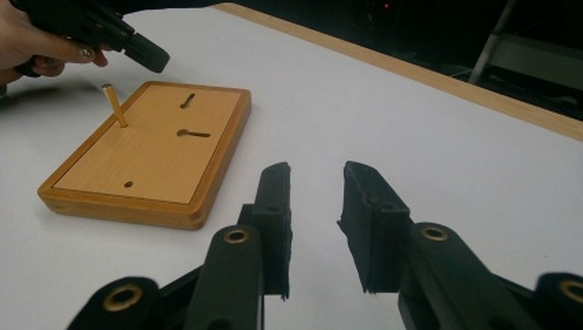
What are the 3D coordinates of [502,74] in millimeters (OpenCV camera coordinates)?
(1129, -479, 1582)

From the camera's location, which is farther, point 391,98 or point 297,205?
point 391,98

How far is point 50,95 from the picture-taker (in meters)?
0.339

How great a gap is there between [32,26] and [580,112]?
83.50 inches

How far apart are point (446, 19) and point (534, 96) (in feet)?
2.046

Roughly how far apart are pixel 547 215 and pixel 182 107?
13.19 inches

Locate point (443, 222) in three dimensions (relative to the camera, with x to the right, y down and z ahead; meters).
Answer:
(0.118, 0.044, 0.230)

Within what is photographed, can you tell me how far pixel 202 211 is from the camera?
8.37 inches

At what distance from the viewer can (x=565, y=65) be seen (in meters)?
1.270

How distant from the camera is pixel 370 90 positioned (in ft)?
1.237

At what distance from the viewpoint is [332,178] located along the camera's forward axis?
0.261 m

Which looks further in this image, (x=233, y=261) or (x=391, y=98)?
(x=391, y=98)

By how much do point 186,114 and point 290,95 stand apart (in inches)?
5.10

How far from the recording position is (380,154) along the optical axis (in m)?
0.286

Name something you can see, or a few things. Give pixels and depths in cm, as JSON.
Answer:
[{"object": "thin wooden peg", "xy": [116, 105], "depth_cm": 25.4}]

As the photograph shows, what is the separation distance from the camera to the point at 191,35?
48.8 cm

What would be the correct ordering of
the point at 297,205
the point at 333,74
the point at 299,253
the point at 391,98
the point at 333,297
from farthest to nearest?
the point at 333,74 > the point at 391,98 > the point at 297,205 > the point at 299,253 > the point at 333,297

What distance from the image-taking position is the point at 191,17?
0.551 m
